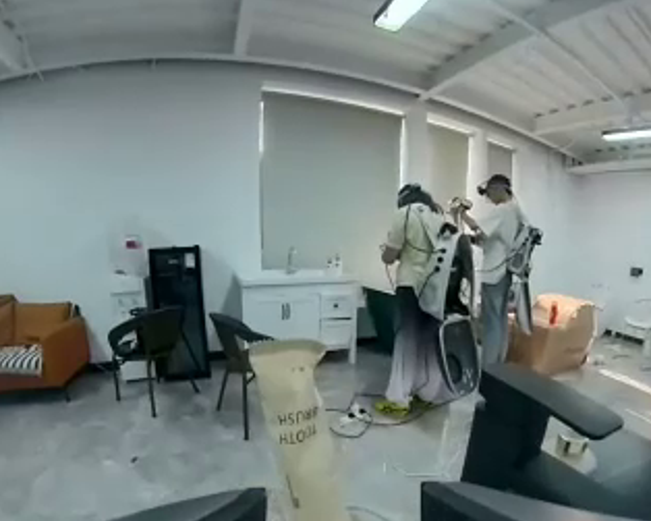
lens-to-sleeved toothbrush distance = 15 centimeters
